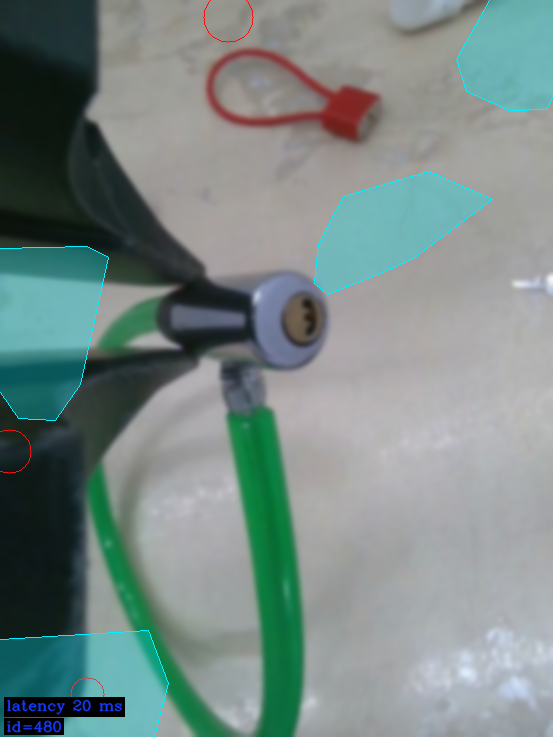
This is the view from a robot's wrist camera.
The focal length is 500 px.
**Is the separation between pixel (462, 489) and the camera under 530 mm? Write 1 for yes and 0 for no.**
1

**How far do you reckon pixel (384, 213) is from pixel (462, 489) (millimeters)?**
about 185 mm

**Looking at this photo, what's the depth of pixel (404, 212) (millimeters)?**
about 332 mm

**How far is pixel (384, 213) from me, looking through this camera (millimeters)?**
about 335 mm

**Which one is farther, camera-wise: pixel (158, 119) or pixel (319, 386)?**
pixel (158, 119)

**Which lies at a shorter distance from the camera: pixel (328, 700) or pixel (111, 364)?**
pixel (111, 364)

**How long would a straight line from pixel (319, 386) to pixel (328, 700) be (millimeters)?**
about 172 mm

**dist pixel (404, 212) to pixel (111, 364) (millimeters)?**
about 295 mm

